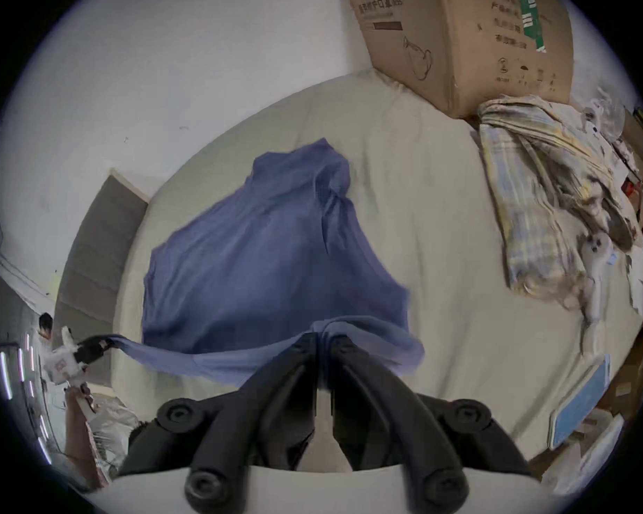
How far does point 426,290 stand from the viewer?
0.203m

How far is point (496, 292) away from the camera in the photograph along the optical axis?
0.546ft

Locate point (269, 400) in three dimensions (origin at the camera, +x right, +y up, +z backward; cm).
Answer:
(-1.8, -4.8, -5.3)

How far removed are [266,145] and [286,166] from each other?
0.636 ft

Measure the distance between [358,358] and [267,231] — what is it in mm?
286

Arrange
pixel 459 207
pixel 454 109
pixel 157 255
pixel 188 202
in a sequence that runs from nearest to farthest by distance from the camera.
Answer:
pixel 459 207, pixel 454 109, pixel 157 255, pixel 188 202

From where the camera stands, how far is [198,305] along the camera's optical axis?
32.8cm

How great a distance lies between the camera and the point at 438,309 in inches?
7.46

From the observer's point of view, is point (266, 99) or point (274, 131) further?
point (266, 99)

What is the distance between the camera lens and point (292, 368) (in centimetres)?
7.2

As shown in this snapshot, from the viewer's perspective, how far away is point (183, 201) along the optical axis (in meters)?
0.577

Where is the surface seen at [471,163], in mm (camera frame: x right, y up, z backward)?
(246, 153, -240)

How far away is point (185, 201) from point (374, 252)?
0.660 m

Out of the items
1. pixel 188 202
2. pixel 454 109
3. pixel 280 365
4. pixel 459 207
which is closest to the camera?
pixel 280 365

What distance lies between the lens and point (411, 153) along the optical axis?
29.1 centimetres

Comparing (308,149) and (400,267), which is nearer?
(400,267)

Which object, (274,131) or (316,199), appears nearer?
(316,199)

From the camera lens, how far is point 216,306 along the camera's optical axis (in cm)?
30.8

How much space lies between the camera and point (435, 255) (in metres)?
0.214

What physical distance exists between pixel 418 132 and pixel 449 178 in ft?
0.452

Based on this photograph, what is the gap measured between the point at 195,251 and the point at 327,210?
12.73 inches

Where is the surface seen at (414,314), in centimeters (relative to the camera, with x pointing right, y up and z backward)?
(10.3, -6.4, -19.8)

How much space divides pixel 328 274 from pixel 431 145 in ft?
0.963
